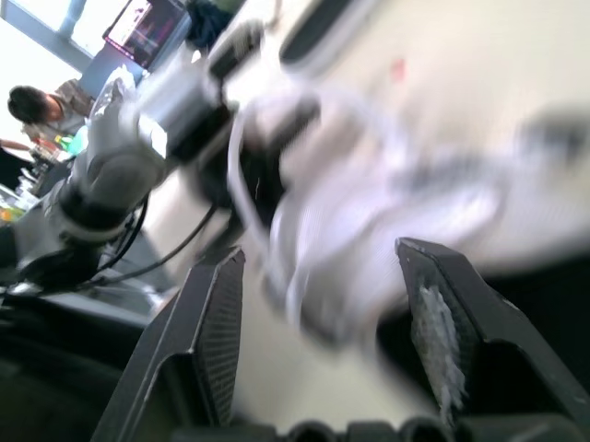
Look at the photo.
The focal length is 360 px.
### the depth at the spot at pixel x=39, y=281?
About 32.7 centimeters

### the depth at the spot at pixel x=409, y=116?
About 23.8 centimeters

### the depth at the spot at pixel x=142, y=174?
About 26.2 centimeters

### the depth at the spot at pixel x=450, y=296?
About 6.9 centimeters

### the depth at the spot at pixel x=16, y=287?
About 32.5 centimeters

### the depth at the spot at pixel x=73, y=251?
About 32.1 centimeters

